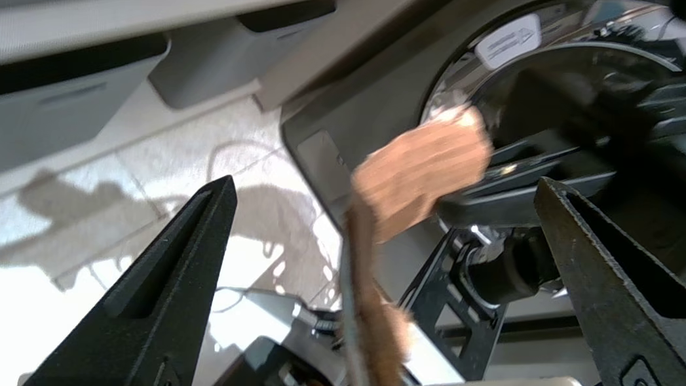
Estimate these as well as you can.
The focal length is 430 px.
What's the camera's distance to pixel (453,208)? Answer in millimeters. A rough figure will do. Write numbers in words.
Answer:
one hundred forty-five millimetres
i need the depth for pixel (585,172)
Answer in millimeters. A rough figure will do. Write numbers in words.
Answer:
one hundred sixty millimetres
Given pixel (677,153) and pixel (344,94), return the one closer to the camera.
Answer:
pixel (677,153)
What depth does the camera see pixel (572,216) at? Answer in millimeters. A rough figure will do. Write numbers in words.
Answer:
one hundred three millimetres
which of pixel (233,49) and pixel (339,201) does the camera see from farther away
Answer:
pixel (339,201)
